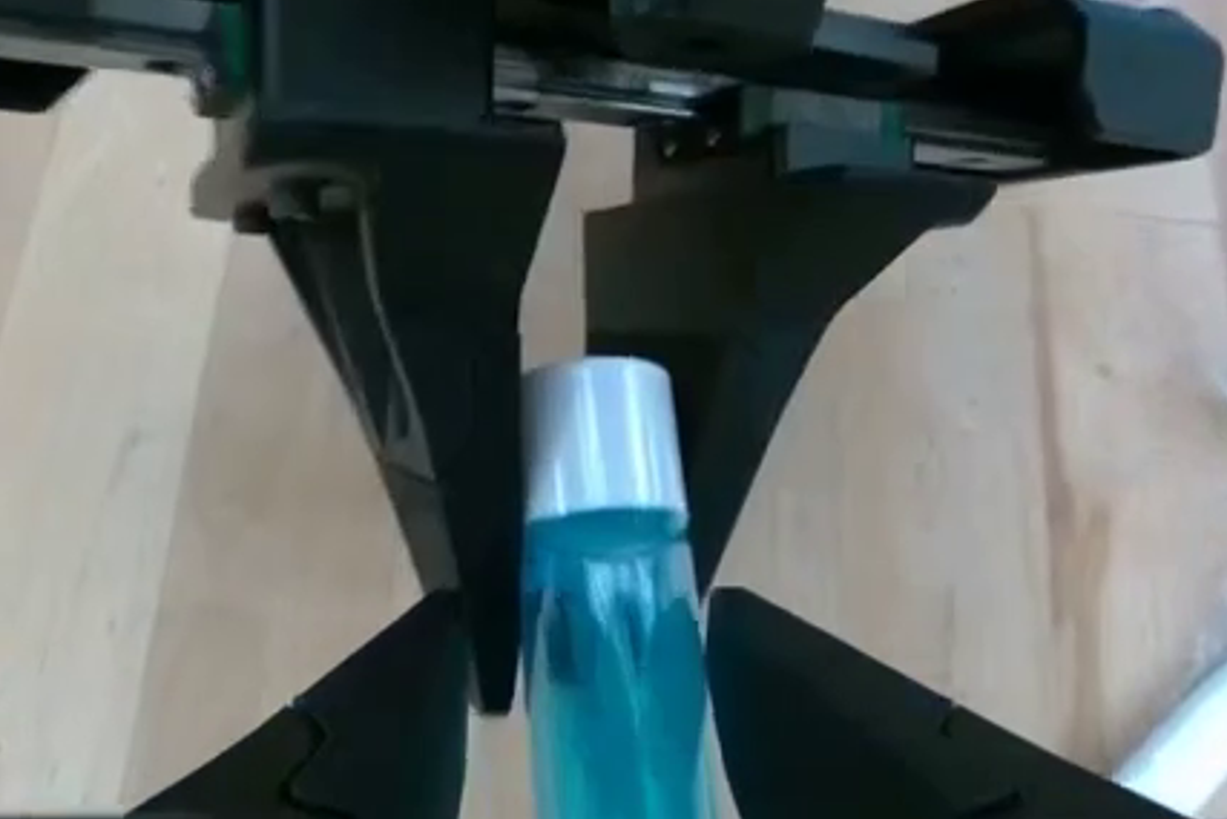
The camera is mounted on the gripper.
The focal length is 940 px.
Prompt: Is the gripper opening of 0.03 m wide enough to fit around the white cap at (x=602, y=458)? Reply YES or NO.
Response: YES

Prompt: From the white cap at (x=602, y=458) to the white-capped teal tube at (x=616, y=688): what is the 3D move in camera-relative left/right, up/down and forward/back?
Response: right by 0.001 m, down by 0.025 m, back by 0.008 m

